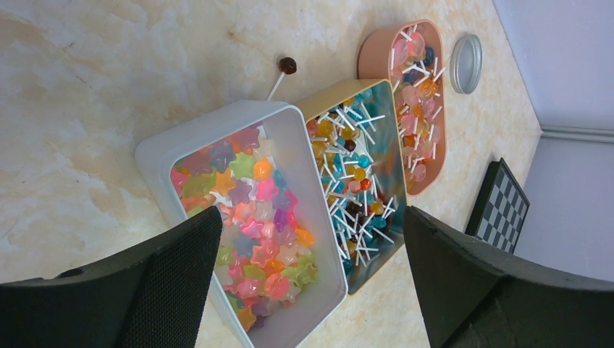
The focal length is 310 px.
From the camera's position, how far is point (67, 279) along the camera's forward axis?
65mm

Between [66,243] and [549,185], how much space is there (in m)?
1.02

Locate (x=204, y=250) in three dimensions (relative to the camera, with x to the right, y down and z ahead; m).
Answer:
(-0.043, 0.031, 0.125)

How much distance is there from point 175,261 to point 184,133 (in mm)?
115

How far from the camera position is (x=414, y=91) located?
32.6cm

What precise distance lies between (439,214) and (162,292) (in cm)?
50.3

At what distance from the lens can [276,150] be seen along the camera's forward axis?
258 mm

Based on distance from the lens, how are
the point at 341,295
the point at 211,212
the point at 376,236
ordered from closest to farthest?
1. the point at 211,212
2. the point at 341,295
3. the point at 376,236

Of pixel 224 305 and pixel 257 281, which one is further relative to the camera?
pixel 257 281

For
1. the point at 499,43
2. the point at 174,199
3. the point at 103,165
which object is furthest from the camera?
the point at 499,43

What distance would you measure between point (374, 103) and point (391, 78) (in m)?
0.03

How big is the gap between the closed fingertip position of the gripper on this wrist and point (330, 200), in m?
0.17

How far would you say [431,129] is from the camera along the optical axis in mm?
364

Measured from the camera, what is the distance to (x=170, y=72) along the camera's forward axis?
0.688ft

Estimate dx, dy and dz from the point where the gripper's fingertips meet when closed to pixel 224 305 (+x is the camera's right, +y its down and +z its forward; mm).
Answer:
(-60, 71, 64)

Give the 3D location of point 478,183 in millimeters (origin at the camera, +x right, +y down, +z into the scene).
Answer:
(326, 19, 610)

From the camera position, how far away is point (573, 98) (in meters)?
0.70

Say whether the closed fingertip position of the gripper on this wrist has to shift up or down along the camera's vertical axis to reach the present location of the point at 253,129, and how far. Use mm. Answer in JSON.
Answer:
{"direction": "up", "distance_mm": 53}

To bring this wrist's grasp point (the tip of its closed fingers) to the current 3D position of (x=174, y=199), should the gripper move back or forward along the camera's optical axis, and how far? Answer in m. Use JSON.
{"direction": "forward", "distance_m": 0.021}

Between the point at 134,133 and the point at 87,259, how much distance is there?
0.281 feet

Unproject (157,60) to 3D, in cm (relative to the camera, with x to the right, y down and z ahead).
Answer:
(-10.1, -7.4, 20.3)

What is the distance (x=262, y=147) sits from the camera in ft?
0.82

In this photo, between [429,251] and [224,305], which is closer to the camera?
[429,251]

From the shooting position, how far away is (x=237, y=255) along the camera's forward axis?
9.99 inches

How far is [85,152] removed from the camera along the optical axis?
0.614ft

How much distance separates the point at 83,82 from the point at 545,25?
68.0 centimetres
